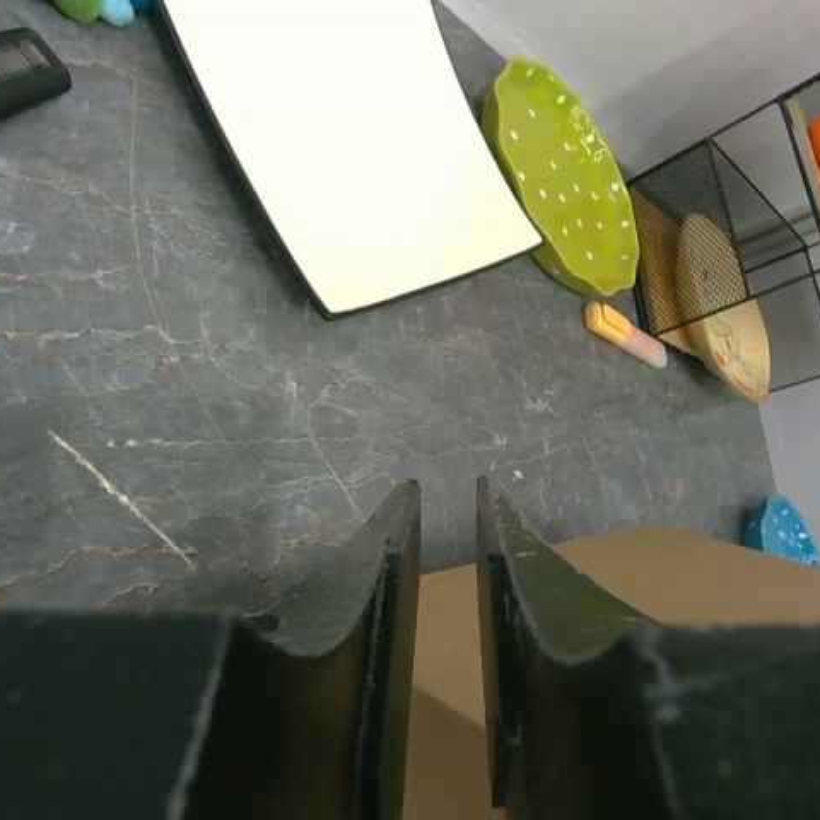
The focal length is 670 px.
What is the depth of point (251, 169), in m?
0.288
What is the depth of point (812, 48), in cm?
59.4
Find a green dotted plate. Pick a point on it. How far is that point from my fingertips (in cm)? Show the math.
Where the fingertips would meet: pixel (446, 495), depth ≈ 14.9 cm
Green dotted plate: pixel (559, 166), depth ≈ 54.0 cm
Forward = object depth - fingertip depth = 54.0 - 14.9 = 39.1 cm
Right of the fingertips ≈ 8.7 cm
Down from the fingertips ≈ -21.7 cm
Total distance = √(forward² + right² + down²) = √(39.1² + 8.7² + (-21.7)²) = 45.6 cm
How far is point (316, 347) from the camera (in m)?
0.312
